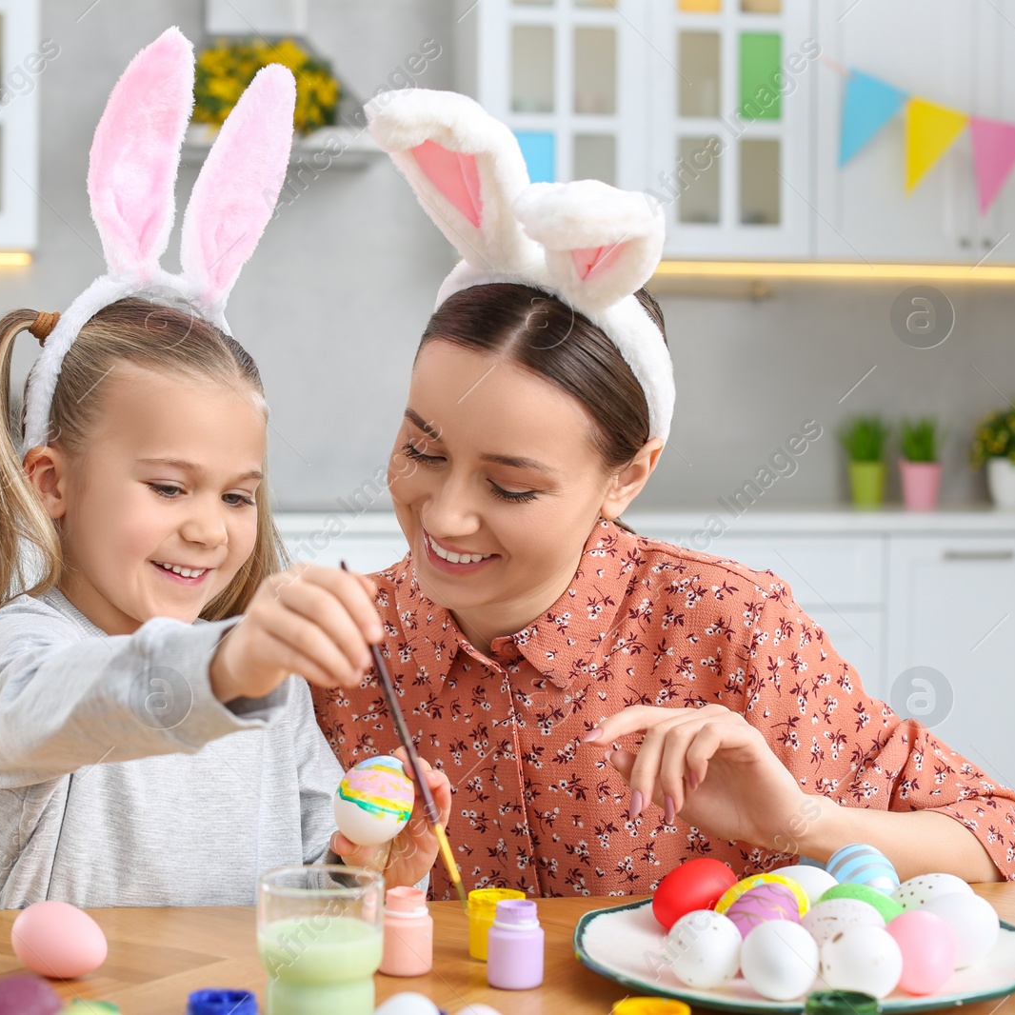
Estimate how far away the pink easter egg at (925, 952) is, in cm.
81.6
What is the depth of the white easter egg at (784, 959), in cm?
80.2
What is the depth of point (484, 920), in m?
0.910
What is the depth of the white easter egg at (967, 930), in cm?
86.4
